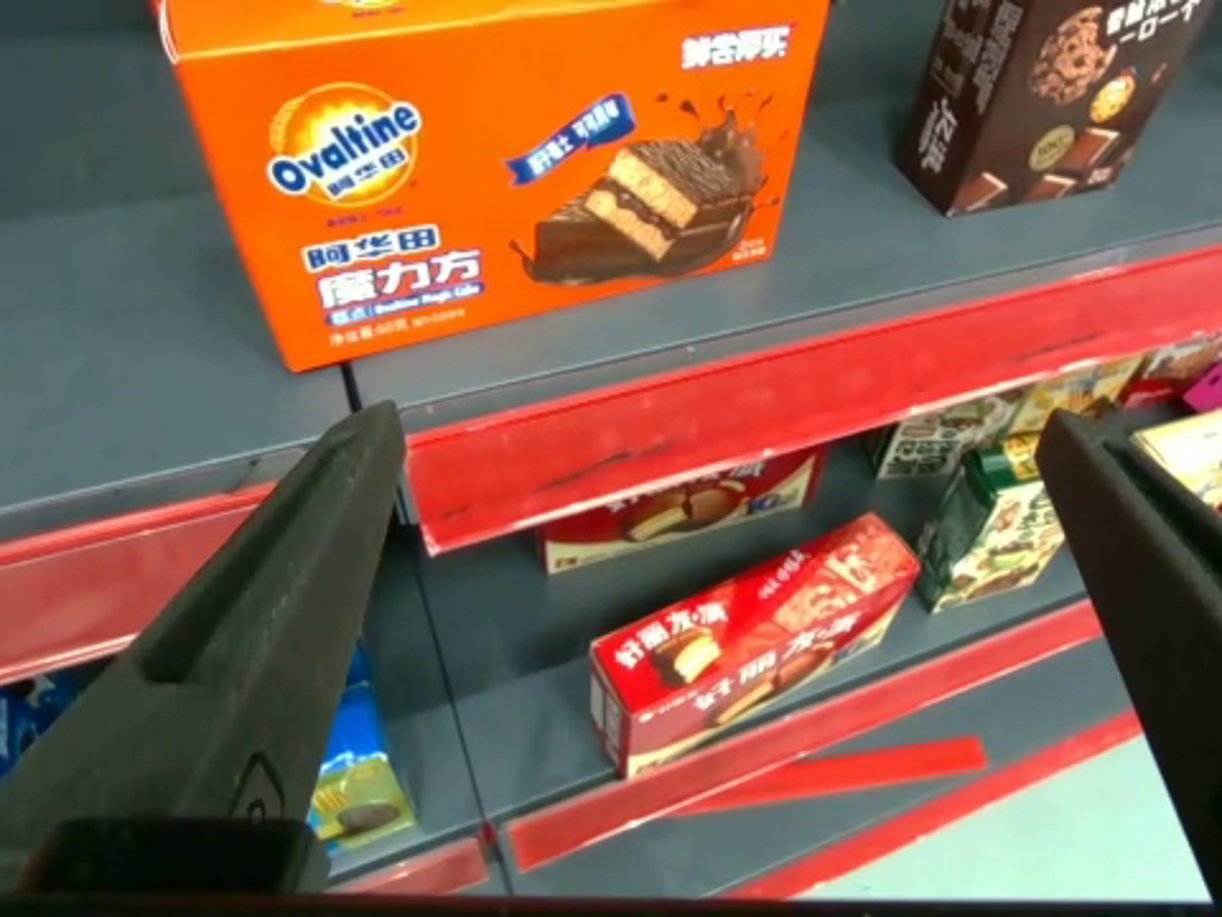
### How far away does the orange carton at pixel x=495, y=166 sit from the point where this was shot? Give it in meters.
About 0.232 m.

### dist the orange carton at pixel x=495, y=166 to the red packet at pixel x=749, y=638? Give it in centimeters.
Roughly 36.7 cm.

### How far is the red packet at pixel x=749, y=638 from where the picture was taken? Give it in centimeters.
I'd estimate 52.6 cm.

